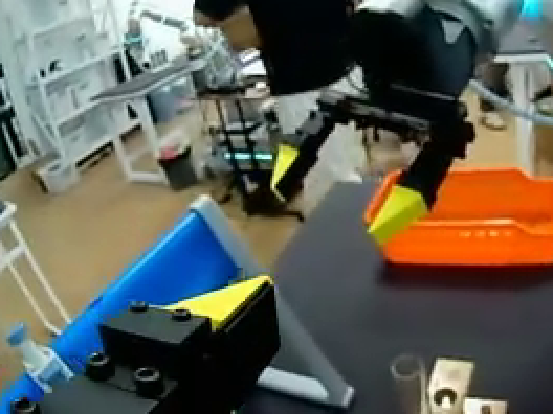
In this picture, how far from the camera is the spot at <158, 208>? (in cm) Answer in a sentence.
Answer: The spot at <158, 208> lies at roughly 301.9 cm from the camera.
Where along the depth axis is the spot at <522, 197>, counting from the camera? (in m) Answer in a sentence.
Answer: The z-distance from the camera to the spot at <522, 197> is 0.635 m.
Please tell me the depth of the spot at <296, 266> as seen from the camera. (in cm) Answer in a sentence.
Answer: The camera sees the spot at <296, 266> at a depth of 73.7 cm.
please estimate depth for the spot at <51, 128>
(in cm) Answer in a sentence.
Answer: Relative to the camera, the spot at <51, 128> sits at a depth of 398.7 cm.
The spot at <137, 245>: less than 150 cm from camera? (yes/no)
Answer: no
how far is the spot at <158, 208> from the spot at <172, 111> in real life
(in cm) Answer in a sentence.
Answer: The direct distance between the spot at <172, 111> and the spot at <158, 208> works out to 220.9 cm.
